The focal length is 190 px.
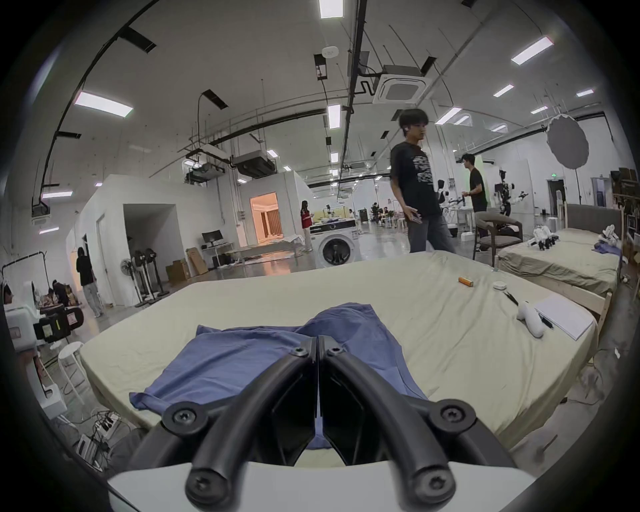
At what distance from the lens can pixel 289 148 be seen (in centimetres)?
854.7

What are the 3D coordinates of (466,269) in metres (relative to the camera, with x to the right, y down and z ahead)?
(0.696, 0.065, 0.731)

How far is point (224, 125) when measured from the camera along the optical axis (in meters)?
5.40

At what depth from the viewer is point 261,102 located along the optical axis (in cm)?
479.1

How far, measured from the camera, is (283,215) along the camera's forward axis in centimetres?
730.1

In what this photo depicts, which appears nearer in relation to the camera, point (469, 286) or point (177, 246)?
point (469, 286)

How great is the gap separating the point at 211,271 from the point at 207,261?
46.4 centimetres

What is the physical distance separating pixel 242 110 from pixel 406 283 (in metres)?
7.29

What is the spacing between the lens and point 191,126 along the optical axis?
15.516 ft

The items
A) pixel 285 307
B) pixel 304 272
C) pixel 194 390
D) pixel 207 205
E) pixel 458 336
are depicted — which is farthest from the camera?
pixel 207 205

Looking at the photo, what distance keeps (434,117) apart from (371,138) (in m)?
3.78

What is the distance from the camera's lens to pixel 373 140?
28.077ft

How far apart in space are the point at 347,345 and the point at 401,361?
0.13 meters

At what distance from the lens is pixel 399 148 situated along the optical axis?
1.31m

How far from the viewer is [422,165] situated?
1269mm

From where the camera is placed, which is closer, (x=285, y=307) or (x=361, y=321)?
(x=361, y=321)

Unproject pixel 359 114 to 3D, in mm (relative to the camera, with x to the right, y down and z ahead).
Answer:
(1679, -6109, 6557)

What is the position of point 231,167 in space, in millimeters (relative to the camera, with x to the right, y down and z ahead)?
(-3257, -3265, 5968)

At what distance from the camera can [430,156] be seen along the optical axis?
18.982ft

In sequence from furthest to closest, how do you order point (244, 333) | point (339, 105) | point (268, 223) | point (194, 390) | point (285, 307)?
point (268, 223)
point (339, 105)
point (285, 307)
point (244, 333)
point (194, 390)

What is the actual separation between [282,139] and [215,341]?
9.60 metres

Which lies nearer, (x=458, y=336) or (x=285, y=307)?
(x=458, y=336)

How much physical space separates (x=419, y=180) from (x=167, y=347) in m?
1.81
